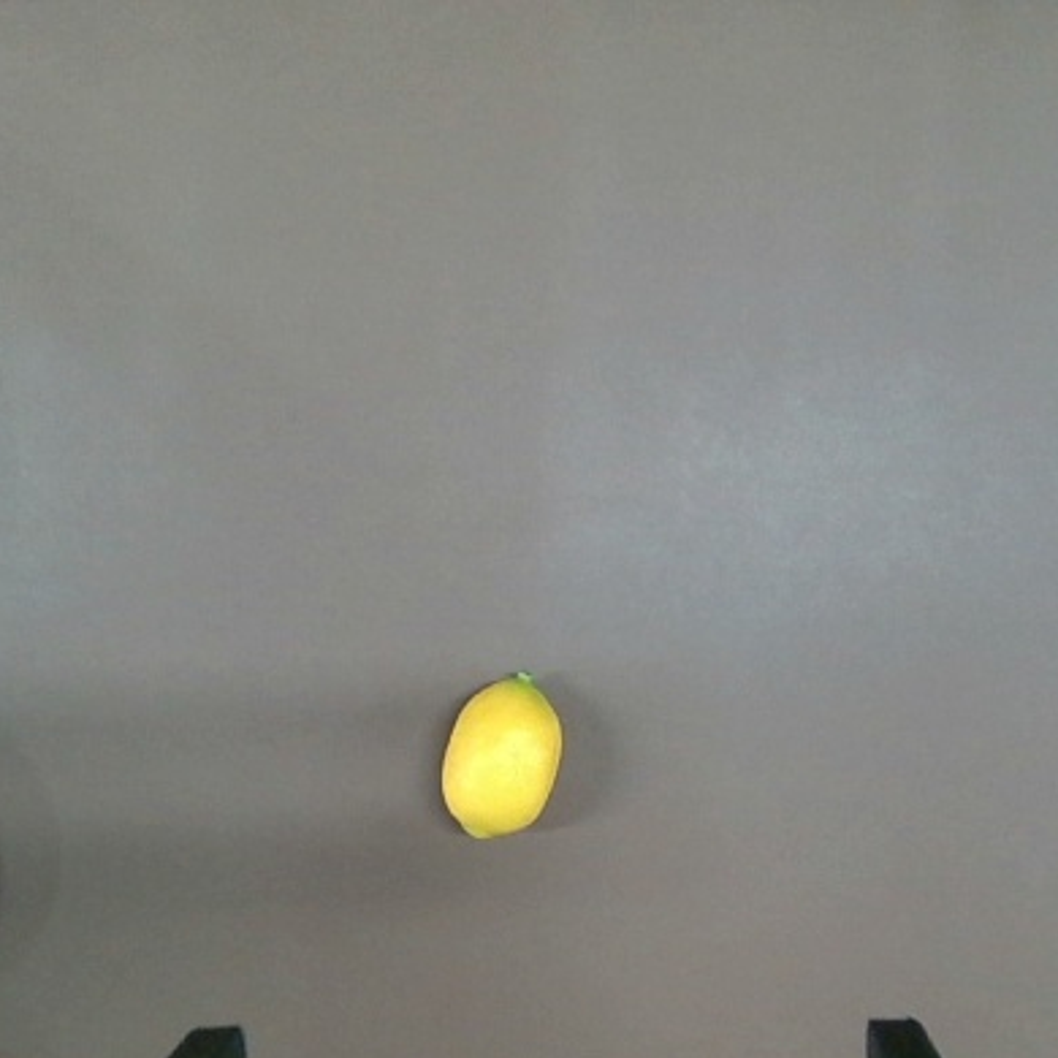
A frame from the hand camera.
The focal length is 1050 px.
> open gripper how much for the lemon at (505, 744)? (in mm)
Approximately 61 mm
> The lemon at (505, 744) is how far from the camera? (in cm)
Approximately 55.8 cm
